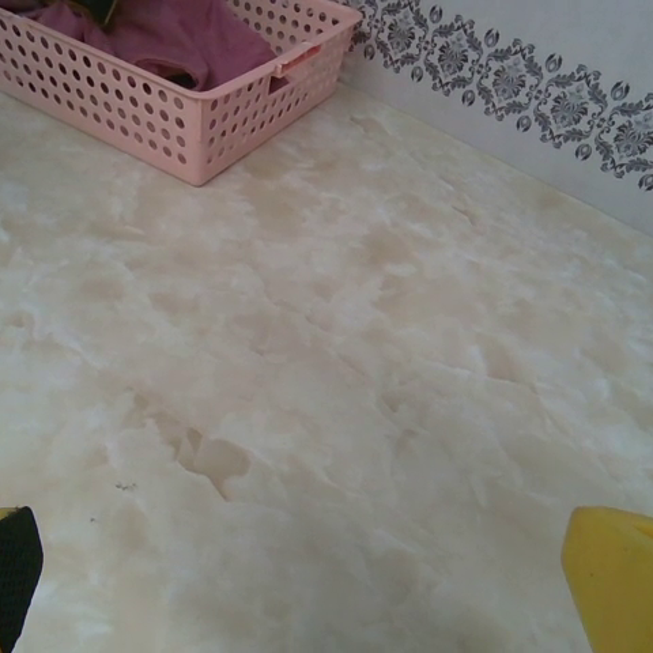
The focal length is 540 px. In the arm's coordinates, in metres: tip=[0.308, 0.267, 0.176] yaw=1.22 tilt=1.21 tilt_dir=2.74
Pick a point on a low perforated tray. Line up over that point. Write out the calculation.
Low perforated tray: at (136, 109)
Spot straight below the gripper: below the picture
Error right in the picture ≈ -0.109 m
Error up in the picture ≈ 0.359 m
Picture right, in the arm's axes = (cos(yaw), sin(yaw)) = (cos(1.22), sin(1.22)) = (0.344, 0.939)
Picture up, in the arm's axes = (-sin(yaw), cos(yaw)) = (-0.939, 0.344)
Move = error right × picture right + error up × picture up = -0.109 × (0.344, 0.939) + 0.359 × (-0.939, 0.344) = (-0.375, 0.021) m
New position = tip + move = (0.308, 0.267) + (-0.375, 0.021) = (-0.067, 0.288) m
Length of the move = √((-0.375)² + 0.021²) = 0.376 m
Lined up already (within 0.02 m)? 0.376 ≥ 0.02, so no
